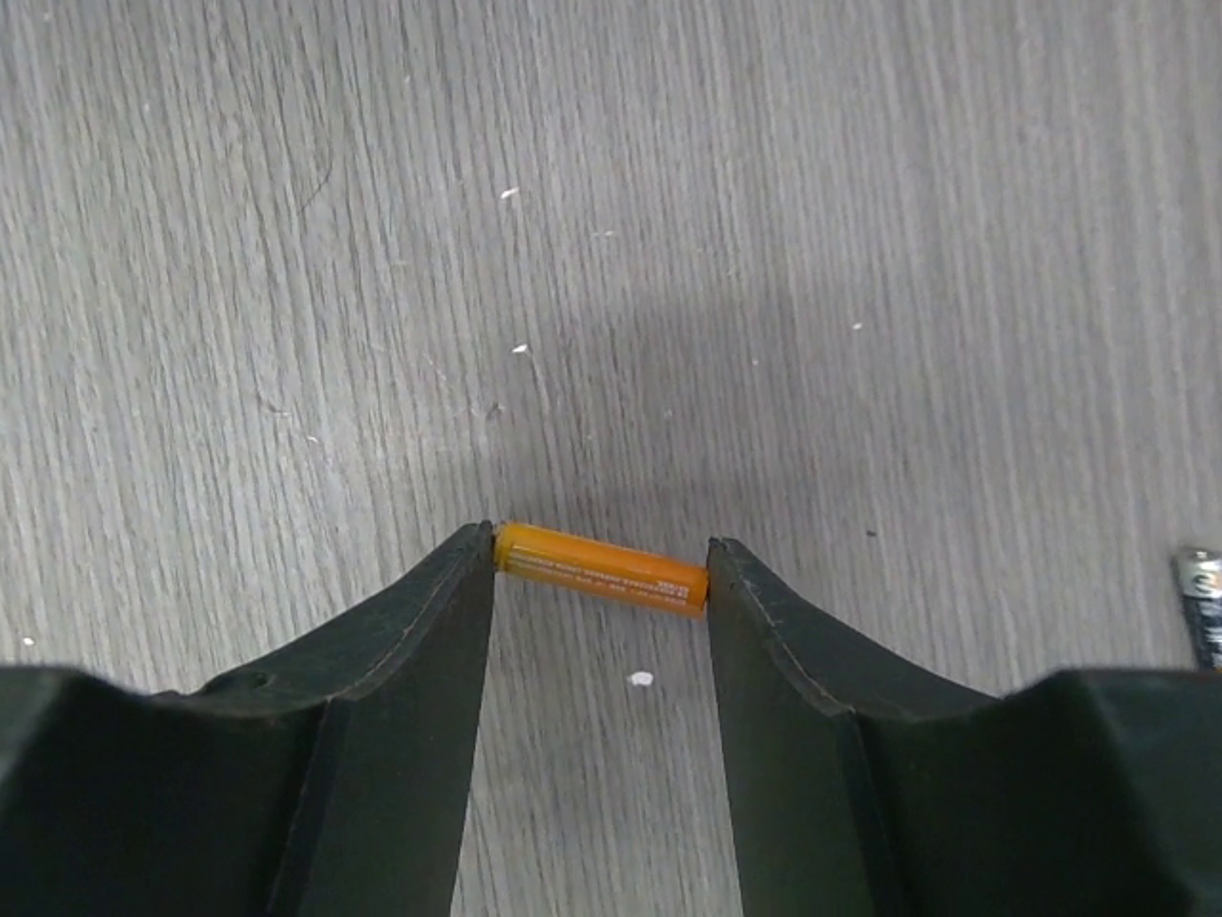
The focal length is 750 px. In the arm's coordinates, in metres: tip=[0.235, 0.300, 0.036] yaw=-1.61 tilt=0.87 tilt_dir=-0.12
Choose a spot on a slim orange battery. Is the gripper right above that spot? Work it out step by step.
Slim orange battery: pixel (531, 553)
Where the gripper would land: (599, 548)
Error right in the image ≈ -0.013 m
Error up in the image ≈ -0.002 m
Image right, in the arm's axes = (cos(yaw), sin(yaw)) = (cos(-1.61), sin(-1.61)) = (-0.039, -0.999)
Image up, in the arm's axes = (-sin(yaw), cos(yaw)) = (0.999, -0.039)
Move = error right × image right + error up × image up = -0.013 × (-0.039, -0.999) + (-0.002) × (0.999, -0.039) = (-0.001, 0.013) m
Goal = tip + move = (0.235, 0.300) + (-0.001, 0.013) = (0.234, 0.313) m
Length of the move = √((-0.001)² + 0.013²) = 0.013 m
Lined up (within 0.02 m)? 0.013 < 0.02, so yes
